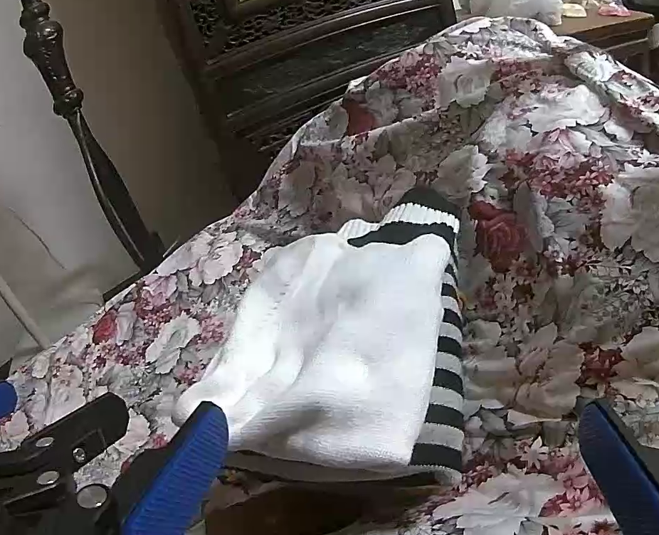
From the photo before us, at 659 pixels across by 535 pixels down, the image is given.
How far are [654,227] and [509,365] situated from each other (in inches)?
7.44

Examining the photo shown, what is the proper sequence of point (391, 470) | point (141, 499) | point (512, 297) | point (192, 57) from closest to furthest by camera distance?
point (141, 499)
point (391, 470)
point (512, 297)
point (192, 57)

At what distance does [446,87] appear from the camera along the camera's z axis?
502 mm

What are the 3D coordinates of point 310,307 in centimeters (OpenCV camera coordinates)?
(-1.4, 3.0, 32.8)

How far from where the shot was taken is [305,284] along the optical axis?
0.35 meters

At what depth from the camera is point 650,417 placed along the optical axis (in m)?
0.25

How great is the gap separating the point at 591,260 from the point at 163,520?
1.220ft

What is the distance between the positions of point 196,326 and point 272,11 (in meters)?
0.59

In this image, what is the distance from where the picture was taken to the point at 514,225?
0.41 m

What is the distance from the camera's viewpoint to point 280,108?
2.741 ft

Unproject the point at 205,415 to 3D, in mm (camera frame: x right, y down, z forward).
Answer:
(-34, 39, 111)

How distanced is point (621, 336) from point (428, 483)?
0.20m

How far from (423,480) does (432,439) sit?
0.03m

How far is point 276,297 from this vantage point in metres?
0.36

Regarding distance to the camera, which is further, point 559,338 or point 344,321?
point 559,338

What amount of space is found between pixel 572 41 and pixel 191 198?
919mm

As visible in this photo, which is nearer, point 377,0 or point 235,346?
point 235,346

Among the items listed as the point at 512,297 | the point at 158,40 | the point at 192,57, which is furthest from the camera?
the point at 158,40

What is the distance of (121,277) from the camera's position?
110.4 cm

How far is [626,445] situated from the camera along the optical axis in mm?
83

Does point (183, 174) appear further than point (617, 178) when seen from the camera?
Yes

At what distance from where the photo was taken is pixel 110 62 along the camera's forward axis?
33.08 inches

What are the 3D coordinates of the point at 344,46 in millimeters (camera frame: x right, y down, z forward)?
(17, -455, 829)
